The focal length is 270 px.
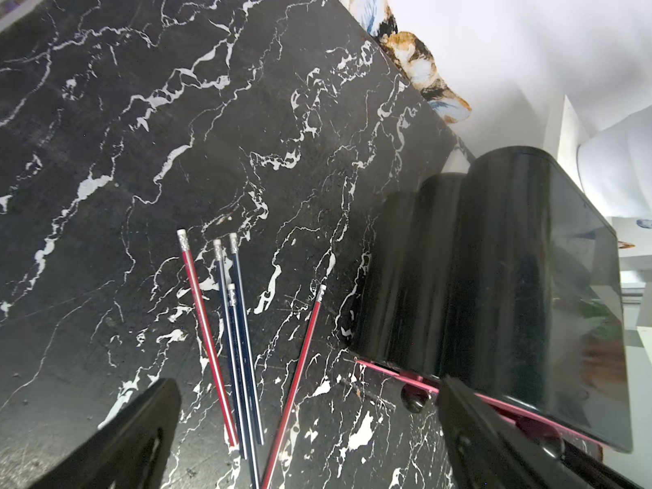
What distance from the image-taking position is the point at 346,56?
0.396 metres

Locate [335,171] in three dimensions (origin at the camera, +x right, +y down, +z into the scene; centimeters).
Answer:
(1.1, -8.9, 35.4)

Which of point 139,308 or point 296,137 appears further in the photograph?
point 296,137

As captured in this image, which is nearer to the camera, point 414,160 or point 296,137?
point 296,137

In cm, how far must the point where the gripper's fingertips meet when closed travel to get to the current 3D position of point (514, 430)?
5.9

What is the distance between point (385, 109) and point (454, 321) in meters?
0.320

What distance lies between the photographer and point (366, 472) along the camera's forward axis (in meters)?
0.315

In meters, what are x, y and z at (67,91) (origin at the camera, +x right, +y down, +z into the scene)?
(-0.216, -0.119, 0.212)

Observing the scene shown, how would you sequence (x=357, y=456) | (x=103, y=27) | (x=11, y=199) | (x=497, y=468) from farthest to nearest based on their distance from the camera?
1. (x=357, y=456)
2. (x=103, y=27)
3. (x=11, y=199)
4. (x=497, y=468)

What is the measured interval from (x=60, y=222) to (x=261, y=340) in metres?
0.191

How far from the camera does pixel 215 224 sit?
0.263 metres

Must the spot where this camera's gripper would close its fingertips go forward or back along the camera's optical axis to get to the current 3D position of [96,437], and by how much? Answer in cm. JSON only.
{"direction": "back", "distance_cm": 3.1}

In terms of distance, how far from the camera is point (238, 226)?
0.275 meters

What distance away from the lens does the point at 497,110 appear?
0.490 m

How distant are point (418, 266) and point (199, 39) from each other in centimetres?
31.7

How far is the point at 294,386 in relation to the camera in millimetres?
279

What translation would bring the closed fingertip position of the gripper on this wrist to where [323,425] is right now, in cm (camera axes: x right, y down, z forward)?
(0.2, 13.1, 19.9)

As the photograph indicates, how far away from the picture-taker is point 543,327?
19.3 cm

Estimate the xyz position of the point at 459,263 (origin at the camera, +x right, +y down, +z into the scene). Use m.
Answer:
(0.114, 0.015, 0.243)

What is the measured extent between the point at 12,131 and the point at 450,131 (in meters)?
0.575

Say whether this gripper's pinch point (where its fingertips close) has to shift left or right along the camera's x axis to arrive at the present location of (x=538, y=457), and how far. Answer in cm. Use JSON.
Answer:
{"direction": "right", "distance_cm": 5.5}

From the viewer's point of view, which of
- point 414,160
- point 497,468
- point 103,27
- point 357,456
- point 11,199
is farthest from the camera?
point 414,160

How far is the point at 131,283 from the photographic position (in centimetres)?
21.9

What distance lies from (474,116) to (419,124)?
13.1cm

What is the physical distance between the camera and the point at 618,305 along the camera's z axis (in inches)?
10.74

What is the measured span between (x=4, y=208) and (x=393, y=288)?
1.080ft

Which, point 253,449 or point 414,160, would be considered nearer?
point 253,449
